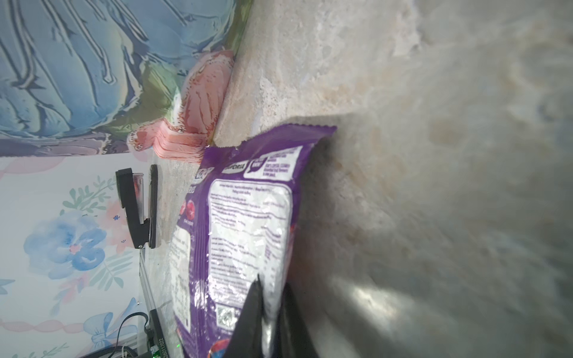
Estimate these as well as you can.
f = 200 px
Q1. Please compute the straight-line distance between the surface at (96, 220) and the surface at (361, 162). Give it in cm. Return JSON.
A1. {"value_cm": 63.1}

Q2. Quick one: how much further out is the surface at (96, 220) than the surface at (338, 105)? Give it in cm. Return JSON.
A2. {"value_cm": 40.5}

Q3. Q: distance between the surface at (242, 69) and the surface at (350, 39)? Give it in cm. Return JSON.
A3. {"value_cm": 8.8}

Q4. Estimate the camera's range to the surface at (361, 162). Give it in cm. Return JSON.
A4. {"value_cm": 8.0}

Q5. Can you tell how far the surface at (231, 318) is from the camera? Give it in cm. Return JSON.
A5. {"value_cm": 9.3}

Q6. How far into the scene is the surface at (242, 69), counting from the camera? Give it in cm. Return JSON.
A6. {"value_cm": 14.9}

